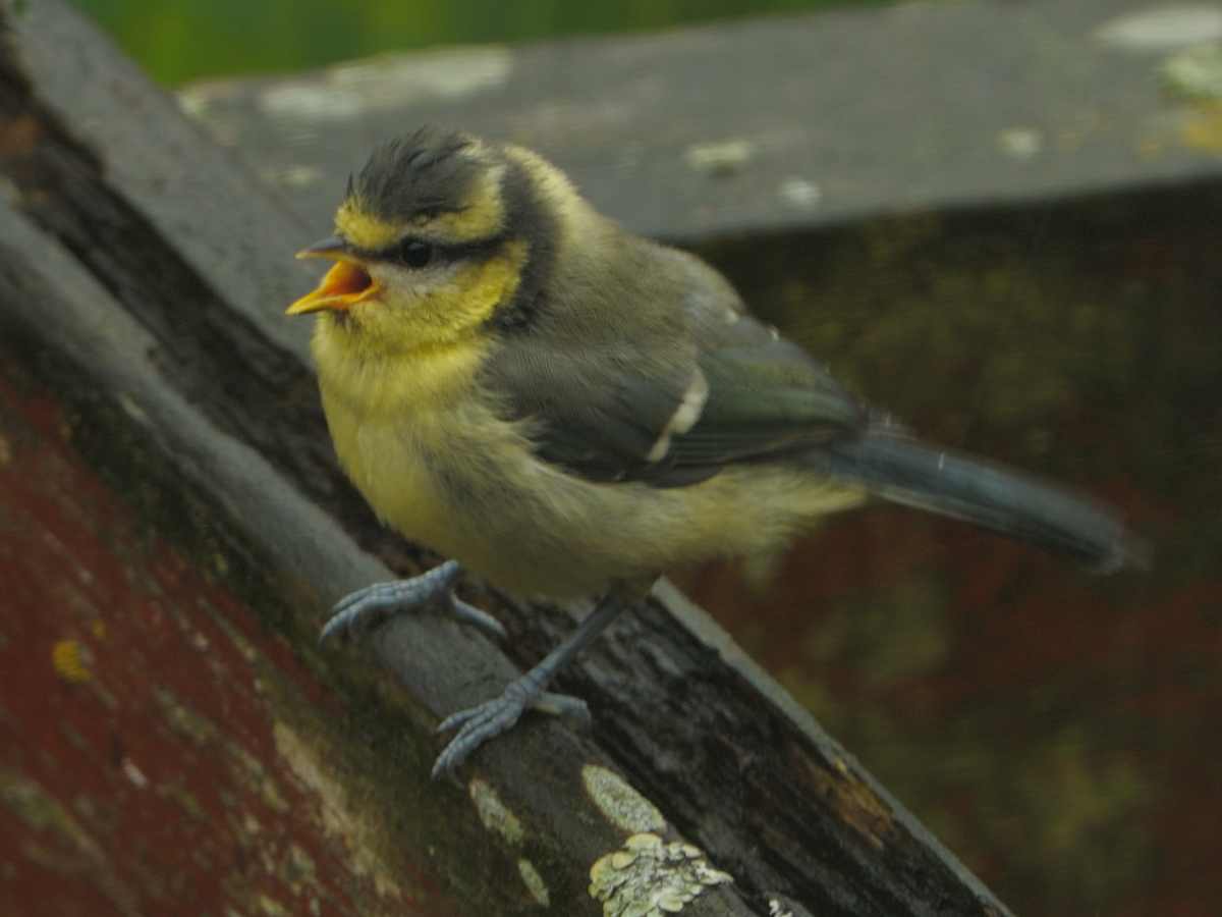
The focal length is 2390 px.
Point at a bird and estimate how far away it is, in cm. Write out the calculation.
Position in the image: (593, 408)
Edge pixels: (287, 310), (1143, 560)
Span in pixels = sqrt((1143 - 287)^2 + (560 - 310)^2) = 892 px
Physical span: about 10.8 cm
Distance from the camera = focal length * physical span / span in pixels = 2390 * 10.8 / 892 = 28.9 cm
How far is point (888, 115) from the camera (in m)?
0.31
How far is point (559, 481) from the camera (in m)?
0.29
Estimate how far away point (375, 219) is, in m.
0.28
